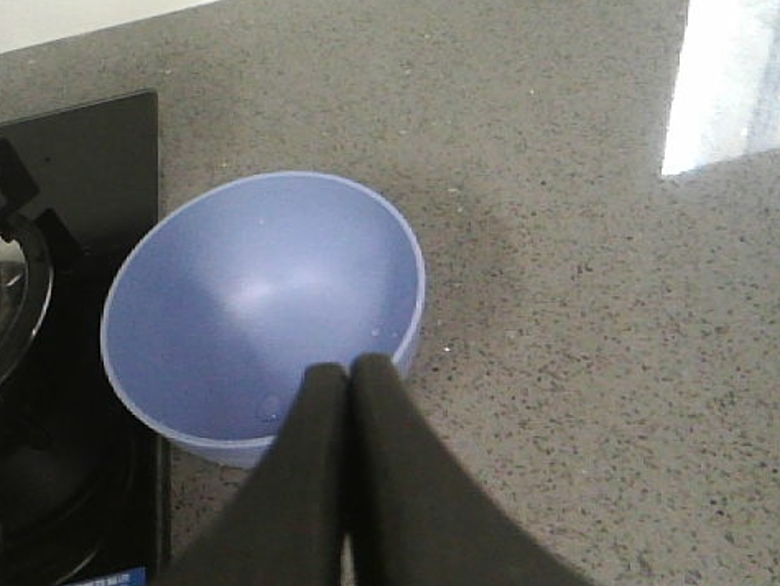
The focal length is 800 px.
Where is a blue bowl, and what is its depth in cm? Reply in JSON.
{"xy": [282, 274], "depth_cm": 42.8}
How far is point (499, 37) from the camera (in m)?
0.574
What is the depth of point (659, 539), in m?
0.335
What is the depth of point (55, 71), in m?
0.635
